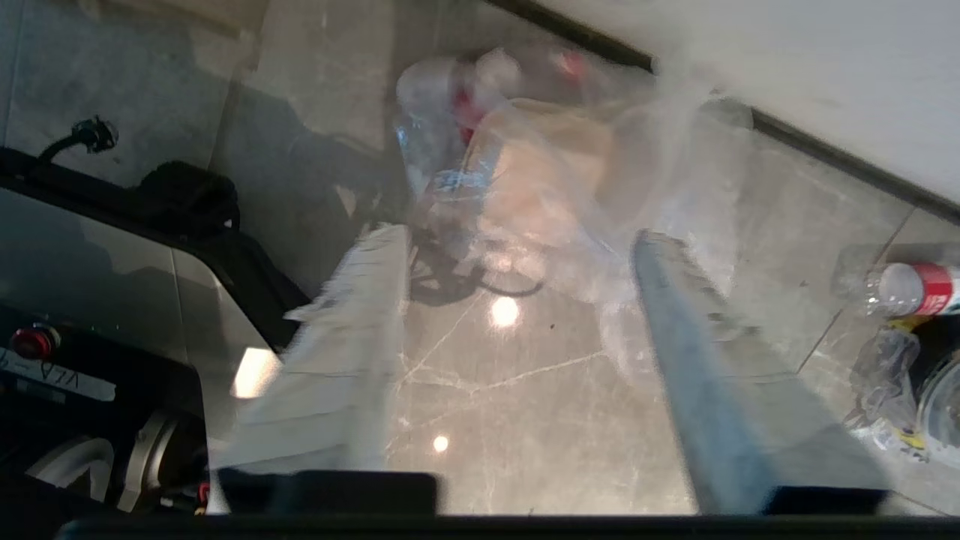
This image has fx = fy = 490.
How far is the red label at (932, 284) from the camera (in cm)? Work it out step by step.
Physical span ~ 6.1 cm
Edge pixels: (931, 264), (935, 314)
Span in pixels = sqrt((935 - 931)**2 + (314 - 264)**2) = 50 px
Distance = focal length * physical span / span in pixels = 490 * 6.1 / 50 = 59.8 cm
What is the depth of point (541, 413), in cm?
69.4
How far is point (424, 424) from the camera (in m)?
0.70
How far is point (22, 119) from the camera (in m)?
0.59
